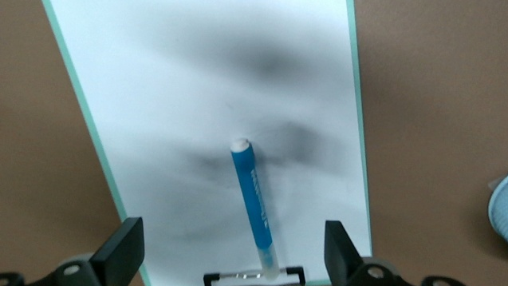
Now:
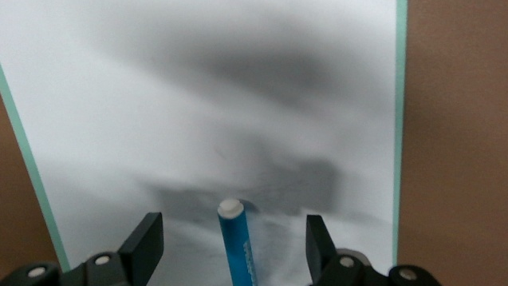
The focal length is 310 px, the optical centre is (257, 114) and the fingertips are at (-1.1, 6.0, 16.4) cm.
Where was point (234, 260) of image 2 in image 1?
[245, 183]
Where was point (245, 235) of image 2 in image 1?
[251, 165]
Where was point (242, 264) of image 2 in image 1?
[251, 187]
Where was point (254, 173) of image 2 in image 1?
[255, 119]
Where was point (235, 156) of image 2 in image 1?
[240, 106]
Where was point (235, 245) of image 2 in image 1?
[244, 173]
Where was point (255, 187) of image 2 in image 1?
[257, 129]
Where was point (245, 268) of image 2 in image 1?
[253, 191]
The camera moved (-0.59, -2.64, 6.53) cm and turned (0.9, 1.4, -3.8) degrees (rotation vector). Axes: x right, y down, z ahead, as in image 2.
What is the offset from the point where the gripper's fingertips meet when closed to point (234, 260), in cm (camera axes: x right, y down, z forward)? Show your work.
Same point in image 1: (245, 183)
Lens distortion: small
Without the rotation = (245, 183) rotated by (-0.9, -1.4, 3.8) degrees = (233, 187)
Disparity in y = 187 − 260 = -73 px
Pixels from centre = 187 − 114 = 73 px
Depth = (focal length × move down − pixels from centre × move ahead) / disparity = (310 × (-2.64) − 73 × 6.53) / (-73) = (-818.4 − 476.69) / (-73) = -1295.09 / (-73) = 17.7 cm
Right of the camera = (x − centre x) × depth / focal length = (234 − 257) × 17.7 / 310 = -1.3 cm
Down from the camera = (y − centre y) × depth / focal length = (260 − 114) × 17.7 / 310 = 8.3 cm
From the fingertips = (right, down, depth) − fingertips = (-1.3, 8.3, 17.7) − (-1.1, 6.0, 16.4) = (-0.2, 2.3, 1.3) cm
Between the fingers? no
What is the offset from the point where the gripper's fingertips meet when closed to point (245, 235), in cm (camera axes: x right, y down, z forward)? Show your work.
Same point in image 1: (251, 165)
Lens distortion: small
Without the rotation = (251, 165) rotated by (-0.9, -1.4, 3.8) degrees = (240, 169)
Disparity in y = 169 − 235 = -66 px
Pixels from centre = 169 − 114 = 55 px
Depth = (focal length × move down − pixels from centre × move ahead) / disparity = (310 × (-2.64) − 55 × 6.53) / (-66) = (-818.4 − 359.15) / (-66) = -1177.55 / (-66) = 17.8 cm
Right of the camera = (x − centre x) × depth / focal length = (245 − 257) × 17.8 / 310 = -0.7 cm
Down from the camera = (y − centre y) × depth / focal length = (235 − 114) × 17.8 / 310 = 6.9 cm
From the fingertips = (right, down, depth) − fingertips = (-0.7, 6.9, 17.8) − (-1.1, 6.0, 16.4) = (0.4, 0.9, 1.4) cm
Between the fingers? maybe
